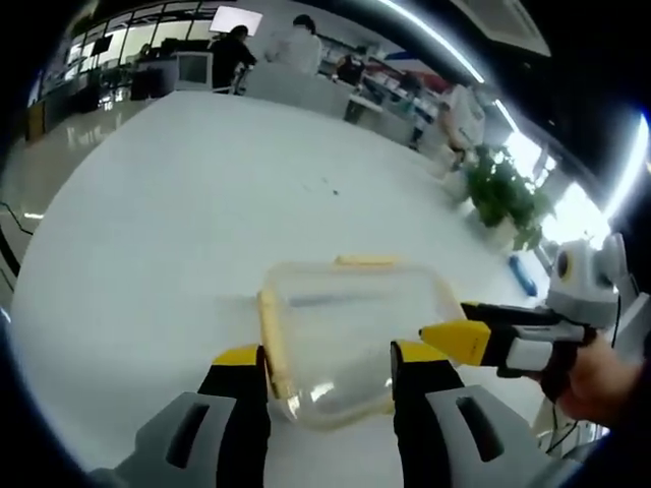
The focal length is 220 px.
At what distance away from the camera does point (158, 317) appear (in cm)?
13.0

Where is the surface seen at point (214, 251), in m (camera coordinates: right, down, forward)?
(-0.119, 0.007, 0.197)

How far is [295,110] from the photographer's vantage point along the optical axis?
0.690 meters

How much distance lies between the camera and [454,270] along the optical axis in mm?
360

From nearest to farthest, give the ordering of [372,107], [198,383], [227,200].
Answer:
[198,383], [227,200], [372,107]

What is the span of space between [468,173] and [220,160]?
2.333 ft

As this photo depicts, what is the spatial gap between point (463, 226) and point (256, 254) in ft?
1.908

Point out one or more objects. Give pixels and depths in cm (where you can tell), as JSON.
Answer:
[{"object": "clear plastic container", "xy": [351, 325]}, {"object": "white table", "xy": [153, 224], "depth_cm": 18.0}, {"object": "potted plant", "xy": [504, 193], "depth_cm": 46.7}, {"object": "yellow latch", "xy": [270, 341]}]

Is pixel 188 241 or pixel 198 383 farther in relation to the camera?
pixel 188 241

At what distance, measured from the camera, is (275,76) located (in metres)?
0.602

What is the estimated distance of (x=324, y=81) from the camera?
26.82 inches

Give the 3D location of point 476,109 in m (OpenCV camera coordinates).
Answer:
(0.967, -0.905, 0.979)

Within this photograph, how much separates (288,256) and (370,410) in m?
0.177

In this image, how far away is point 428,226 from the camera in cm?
43.8

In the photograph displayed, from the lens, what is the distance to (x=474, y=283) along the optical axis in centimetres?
36.9

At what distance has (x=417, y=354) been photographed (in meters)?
0.089

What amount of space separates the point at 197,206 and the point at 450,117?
1.407 metres

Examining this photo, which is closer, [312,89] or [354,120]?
[312,89]
